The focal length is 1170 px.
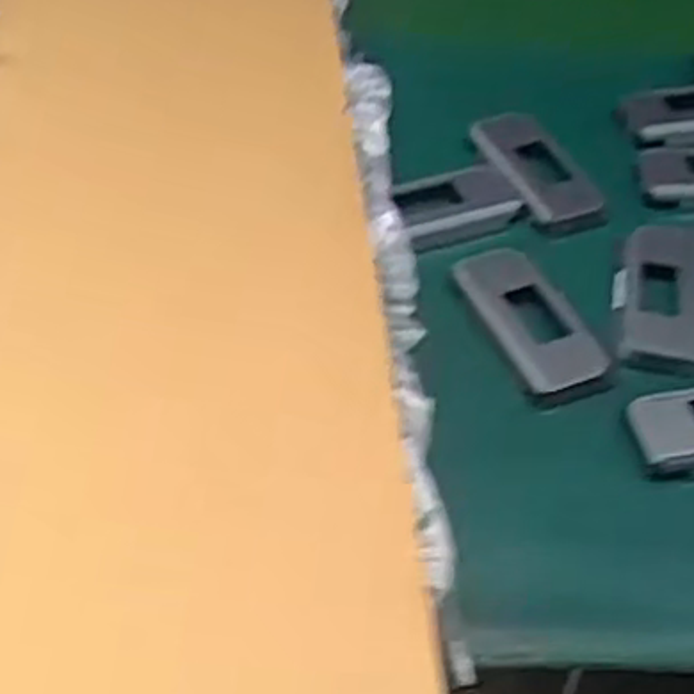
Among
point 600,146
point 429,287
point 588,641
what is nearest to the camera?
point 588,641

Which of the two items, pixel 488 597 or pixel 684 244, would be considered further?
pixel 684 244

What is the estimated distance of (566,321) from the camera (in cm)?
43.3

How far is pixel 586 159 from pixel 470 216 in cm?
6.6

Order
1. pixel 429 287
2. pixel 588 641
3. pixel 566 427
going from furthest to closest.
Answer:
1. pixel 429 287
2. pixel 566 427
3. pixel 588 641

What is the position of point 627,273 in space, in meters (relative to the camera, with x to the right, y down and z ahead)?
(0.109, -0.029, 0.452)

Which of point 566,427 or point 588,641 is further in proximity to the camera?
point 566,427

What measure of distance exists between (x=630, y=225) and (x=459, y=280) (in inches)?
3.31

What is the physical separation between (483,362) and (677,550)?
0.100 metres

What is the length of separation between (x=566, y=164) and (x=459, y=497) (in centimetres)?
17.9

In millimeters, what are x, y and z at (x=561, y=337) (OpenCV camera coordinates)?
(79, -4, 431)

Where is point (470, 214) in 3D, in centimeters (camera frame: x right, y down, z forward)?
(5.1, -5.4, 48.0)

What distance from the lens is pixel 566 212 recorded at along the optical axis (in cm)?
48.3

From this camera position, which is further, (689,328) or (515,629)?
(689,328)

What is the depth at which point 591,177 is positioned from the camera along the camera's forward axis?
500 mm

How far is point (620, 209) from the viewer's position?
0.488 meters

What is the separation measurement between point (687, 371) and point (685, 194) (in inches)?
4.33

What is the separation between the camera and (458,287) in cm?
45.3

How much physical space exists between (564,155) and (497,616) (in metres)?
0.229

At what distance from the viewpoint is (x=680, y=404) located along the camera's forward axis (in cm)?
40.7

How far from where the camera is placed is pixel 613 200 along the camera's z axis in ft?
1.610

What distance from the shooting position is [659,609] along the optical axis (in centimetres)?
36.0

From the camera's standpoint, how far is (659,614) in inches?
14.15
